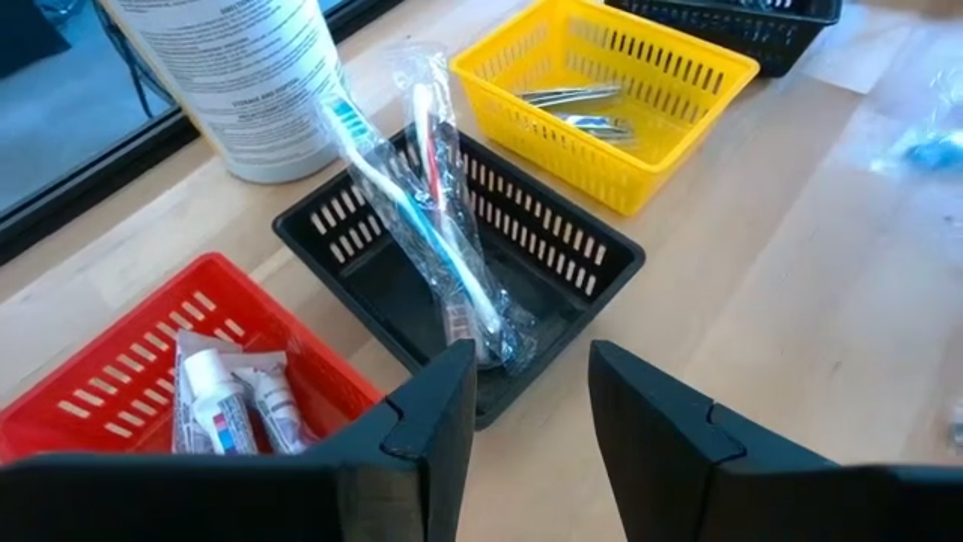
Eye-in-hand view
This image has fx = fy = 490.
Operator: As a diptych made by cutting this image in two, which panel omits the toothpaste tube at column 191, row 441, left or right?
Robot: Right.
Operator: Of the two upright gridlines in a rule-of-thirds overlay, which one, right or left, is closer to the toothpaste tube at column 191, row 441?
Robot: Left.
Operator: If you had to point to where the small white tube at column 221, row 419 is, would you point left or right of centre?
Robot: Left.
